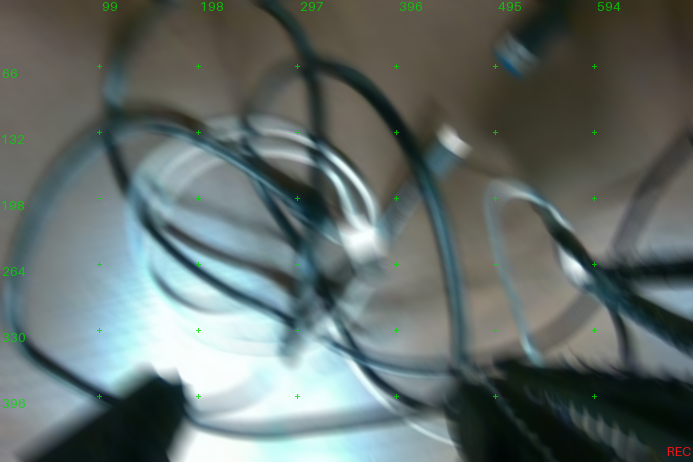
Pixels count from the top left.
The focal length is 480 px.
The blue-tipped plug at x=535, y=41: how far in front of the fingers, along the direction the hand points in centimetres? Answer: 18.7 cm
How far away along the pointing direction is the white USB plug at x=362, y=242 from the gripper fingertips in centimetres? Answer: 14.2 cm
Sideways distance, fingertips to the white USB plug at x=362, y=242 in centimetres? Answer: 2.0 cm to the right
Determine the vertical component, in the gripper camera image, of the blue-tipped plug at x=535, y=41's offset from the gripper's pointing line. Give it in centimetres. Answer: 5.4 cm up
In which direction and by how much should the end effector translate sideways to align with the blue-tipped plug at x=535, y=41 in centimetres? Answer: 10.8 cm to the right
